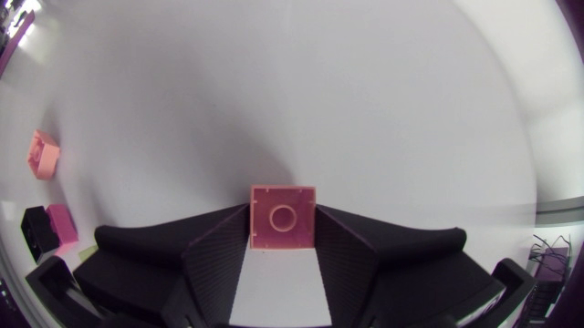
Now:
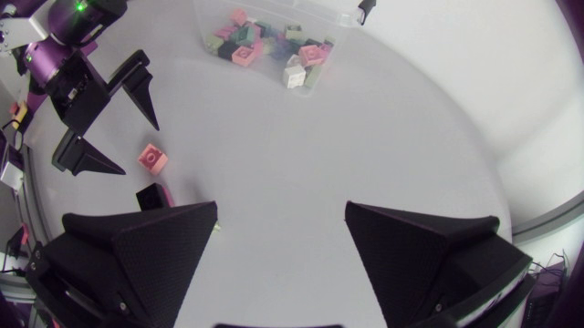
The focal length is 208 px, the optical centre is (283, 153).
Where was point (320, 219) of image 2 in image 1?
hidden
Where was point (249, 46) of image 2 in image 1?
out of view
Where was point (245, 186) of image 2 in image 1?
[166, 186]
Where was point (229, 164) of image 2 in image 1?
[136, 141]
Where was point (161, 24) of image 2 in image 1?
out of view
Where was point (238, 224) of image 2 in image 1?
hidden
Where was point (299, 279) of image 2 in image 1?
out of view
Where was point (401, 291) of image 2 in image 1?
on the gripper
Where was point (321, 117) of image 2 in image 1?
[324, 28]
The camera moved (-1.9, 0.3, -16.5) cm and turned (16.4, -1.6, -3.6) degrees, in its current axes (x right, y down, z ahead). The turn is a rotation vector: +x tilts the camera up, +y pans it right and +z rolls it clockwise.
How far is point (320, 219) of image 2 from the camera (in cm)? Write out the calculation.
Match in image 1: hidden, so can't triangulate
Depth ≈ 26.2 cm
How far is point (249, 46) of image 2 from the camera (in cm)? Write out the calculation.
Match in image 1: out of view, so can't triangulate
Depth ≈ 30.4 cm
